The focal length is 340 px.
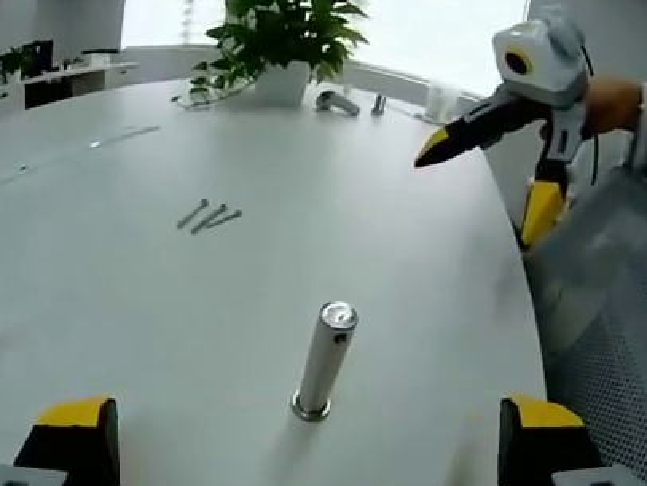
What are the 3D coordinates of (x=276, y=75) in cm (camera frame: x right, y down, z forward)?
(-11.0, -41.2, 75.4)

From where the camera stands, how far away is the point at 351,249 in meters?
0.278

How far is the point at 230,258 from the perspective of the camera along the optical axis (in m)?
0.236

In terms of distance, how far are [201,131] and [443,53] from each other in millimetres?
2207

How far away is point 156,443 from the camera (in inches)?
4.42

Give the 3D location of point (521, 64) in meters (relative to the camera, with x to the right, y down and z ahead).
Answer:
(0.160, -0.144, 0.209)

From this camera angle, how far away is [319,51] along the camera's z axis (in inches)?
29.89

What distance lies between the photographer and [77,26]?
2.973m

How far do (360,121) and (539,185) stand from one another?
68.5 centimetres

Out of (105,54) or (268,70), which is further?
(105,54)

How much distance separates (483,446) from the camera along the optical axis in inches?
5.45

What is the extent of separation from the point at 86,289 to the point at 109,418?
134mm

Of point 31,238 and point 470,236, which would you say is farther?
point 470,236

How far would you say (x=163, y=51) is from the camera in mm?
2754

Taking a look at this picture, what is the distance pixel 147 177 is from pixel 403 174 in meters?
0.357

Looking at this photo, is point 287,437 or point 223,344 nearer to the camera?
point 287,437

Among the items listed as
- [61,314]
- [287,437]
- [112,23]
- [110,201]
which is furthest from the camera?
[112,23]

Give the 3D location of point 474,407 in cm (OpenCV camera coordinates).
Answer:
(8.7, 9.1, 16.1)

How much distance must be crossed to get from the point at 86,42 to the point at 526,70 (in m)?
4.985

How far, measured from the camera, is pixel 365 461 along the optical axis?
0.127 meters

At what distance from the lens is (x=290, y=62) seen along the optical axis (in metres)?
0.732

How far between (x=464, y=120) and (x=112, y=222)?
33.3cm

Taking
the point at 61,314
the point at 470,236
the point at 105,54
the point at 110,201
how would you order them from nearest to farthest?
the point at 61,314
the point at 110,201
the point at 470,236
the point at 105,54
